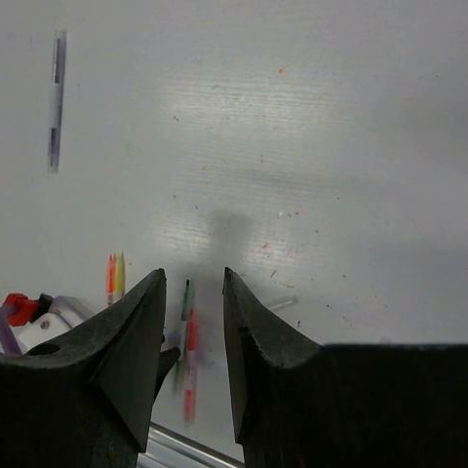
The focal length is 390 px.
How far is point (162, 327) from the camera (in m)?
0.142
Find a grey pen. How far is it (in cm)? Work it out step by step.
Location: (60, 34)
Edges: (51, 172), (61, 30)
Size in the image = sqrt((61 - 51)**2 + (172 - 30)**2) = 142 px
True size ~ 15.6 cm
Distance from the camera = focal length * true size / size in the image = 390 * 15.6 / 142 = 42.8 cm
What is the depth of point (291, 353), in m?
0.073
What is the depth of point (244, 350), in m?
0.079
